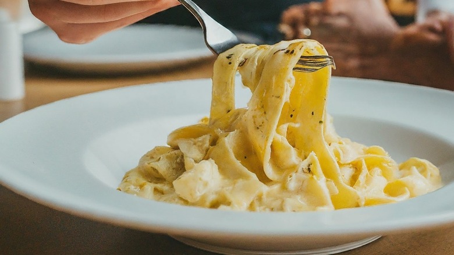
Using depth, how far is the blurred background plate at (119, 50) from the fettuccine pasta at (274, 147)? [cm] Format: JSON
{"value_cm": 41.8}
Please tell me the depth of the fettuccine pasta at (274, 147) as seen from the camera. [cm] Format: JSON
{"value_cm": 49.6}
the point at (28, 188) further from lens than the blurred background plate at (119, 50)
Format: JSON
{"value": false}
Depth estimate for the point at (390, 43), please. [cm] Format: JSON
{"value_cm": 80.9}
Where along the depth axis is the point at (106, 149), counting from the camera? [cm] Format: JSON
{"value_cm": 54.5}
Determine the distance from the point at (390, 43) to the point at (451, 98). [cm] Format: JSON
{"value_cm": 21.8}
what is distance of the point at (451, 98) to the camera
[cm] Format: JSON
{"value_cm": 59.9}
